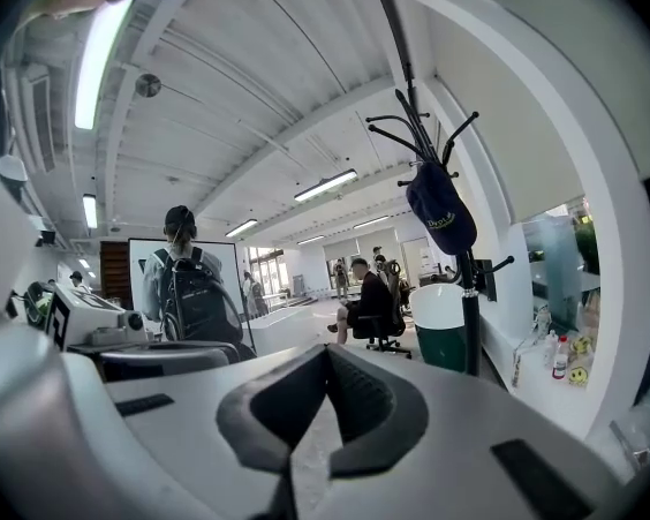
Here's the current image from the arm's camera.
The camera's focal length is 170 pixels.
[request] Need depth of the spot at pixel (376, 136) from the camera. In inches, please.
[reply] 87.3
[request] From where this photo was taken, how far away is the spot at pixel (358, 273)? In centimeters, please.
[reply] 208.6
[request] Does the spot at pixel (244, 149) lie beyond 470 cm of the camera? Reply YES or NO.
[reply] NO.
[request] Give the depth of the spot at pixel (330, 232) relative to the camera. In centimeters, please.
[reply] 472.9
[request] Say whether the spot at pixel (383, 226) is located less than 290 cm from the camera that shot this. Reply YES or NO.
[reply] NO.
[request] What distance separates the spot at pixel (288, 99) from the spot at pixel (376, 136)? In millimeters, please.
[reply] 1397
